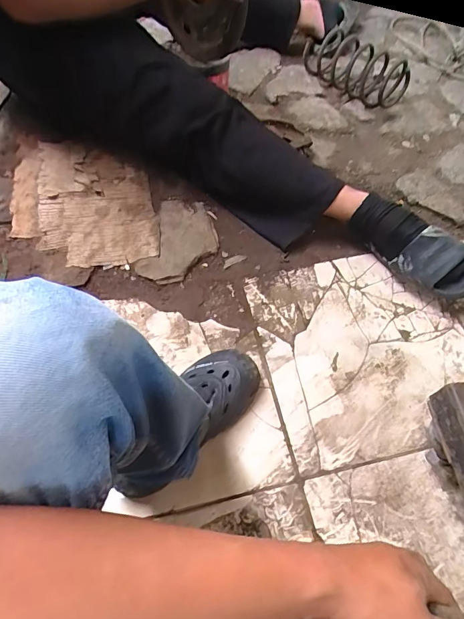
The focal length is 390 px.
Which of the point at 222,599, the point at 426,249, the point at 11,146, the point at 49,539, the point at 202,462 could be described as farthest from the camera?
the point at 11,146

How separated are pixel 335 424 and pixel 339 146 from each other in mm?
701

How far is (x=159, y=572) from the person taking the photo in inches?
8.67

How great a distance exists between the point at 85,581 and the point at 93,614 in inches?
0.61

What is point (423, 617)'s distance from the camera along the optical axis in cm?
24.6

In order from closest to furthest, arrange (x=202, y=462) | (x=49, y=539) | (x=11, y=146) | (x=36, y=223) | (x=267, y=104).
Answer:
(x=49, y=539)
(x=202, y=462)
(x=36, y=223)
(x=11, y=146)
(x=267, y=104)

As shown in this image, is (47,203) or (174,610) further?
(47,203)

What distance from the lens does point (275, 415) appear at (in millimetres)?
664

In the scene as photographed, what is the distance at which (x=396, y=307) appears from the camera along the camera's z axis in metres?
0.773

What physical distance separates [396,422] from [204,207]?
0.586 metres

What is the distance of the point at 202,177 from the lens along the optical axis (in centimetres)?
89.8

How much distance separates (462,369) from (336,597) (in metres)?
0.590

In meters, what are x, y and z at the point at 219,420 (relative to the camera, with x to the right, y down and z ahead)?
(-0.020, 0.176, 0.617)

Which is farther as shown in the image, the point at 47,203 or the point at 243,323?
the point at 47,203

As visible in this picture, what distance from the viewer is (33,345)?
20.5 centimetres

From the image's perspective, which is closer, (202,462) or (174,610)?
(174,610)

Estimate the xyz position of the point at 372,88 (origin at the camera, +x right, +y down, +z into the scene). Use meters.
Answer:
(0.380, -0.599, 1.060)

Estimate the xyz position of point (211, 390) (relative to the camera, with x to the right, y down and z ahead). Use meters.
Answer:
(-0.032, 0.127, 0.617)

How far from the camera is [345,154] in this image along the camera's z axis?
979 mm

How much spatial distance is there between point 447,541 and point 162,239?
0.713 m

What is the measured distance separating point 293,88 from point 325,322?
715 mm

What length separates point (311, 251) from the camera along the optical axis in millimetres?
832

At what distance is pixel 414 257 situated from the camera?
28.89 inches
